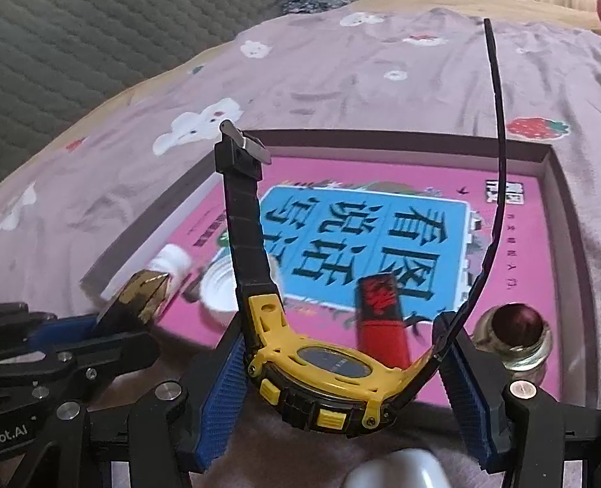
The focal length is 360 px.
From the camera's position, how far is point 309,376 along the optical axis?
9.5cm

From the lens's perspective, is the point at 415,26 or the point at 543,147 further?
the point at 415,26

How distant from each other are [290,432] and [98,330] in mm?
106

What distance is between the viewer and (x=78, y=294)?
0.267 m

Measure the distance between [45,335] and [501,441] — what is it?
0.610 feet

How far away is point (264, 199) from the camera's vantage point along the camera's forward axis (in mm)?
311

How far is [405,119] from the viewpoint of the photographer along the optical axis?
1.245ft

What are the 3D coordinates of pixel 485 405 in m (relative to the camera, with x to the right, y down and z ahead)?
(0.041, 0.038, 0.069)

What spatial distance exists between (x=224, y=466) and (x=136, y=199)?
0.978 feet

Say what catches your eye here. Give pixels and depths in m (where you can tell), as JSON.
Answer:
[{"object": "grey headboard", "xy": [31, 15]}, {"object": "metal fitting", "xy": [515, 333], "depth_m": 0.130}]

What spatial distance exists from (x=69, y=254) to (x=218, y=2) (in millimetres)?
1032

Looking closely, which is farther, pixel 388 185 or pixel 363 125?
pixel 363 125

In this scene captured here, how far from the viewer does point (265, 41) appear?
77.1 cm

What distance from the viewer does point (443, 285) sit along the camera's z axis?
0.660 ft

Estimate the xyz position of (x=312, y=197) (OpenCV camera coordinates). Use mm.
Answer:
(10, -38, 297)

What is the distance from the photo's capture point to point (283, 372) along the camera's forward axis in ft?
0.326

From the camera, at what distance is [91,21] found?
0.646 m

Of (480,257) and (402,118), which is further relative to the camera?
(402,118)
